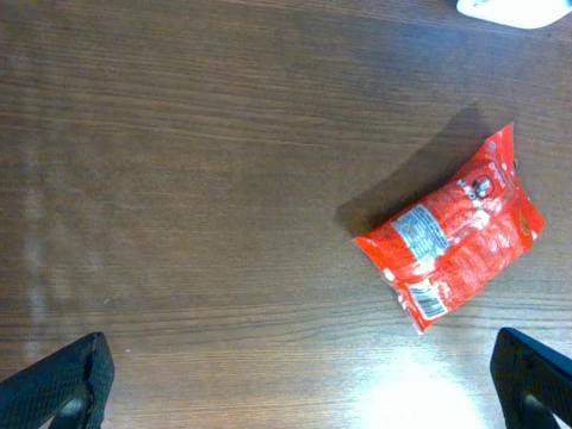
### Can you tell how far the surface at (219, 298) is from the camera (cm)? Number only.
32.6

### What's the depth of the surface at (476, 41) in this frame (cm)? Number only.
32.9

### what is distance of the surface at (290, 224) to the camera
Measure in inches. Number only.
12.9

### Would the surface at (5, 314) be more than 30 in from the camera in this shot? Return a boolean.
False

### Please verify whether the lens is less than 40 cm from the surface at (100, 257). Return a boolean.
True

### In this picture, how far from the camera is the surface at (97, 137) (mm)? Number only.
300

